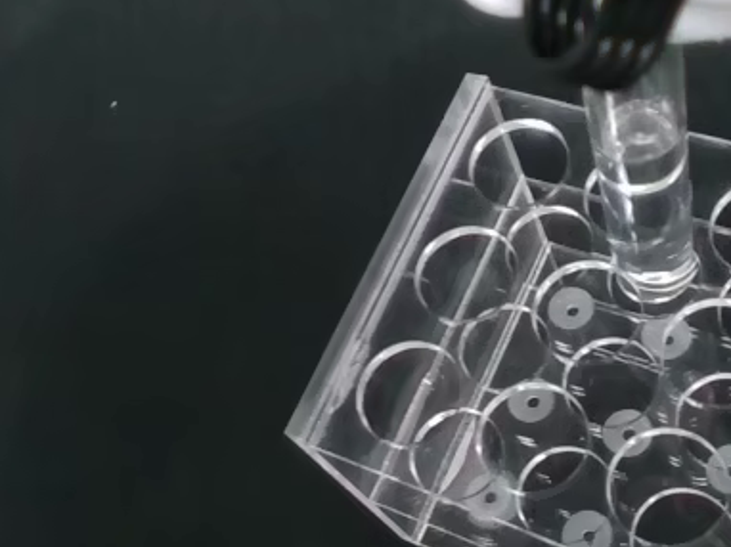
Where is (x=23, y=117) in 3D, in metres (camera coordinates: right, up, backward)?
(-0.104, 0.048, -0.368)

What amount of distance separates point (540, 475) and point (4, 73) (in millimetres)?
221

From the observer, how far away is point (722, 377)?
10.12 inches

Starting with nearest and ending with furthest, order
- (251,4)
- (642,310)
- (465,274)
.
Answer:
1. (465,274)
2. (642,310)
3. (251,4)

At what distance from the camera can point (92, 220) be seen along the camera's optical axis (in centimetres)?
34.0

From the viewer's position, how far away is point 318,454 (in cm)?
21.4

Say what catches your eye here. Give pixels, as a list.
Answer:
- clear test tube (640, 186)

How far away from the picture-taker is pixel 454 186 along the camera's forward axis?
228 millimetres

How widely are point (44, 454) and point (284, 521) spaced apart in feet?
0.232

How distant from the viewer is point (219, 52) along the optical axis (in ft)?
1.166

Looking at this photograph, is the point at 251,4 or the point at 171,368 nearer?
the point at 171,368

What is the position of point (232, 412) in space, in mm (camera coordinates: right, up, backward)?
(-33, -35, -297)

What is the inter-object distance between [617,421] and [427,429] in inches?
1.79

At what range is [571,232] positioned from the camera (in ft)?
0.920

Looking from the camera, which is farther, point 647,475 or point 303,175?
point 303,175

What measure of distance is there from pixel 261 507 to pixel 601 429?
0.084 m

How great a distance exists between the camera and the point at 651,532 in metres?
0.248

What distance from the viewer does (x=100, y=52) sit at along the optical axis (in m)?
0.370
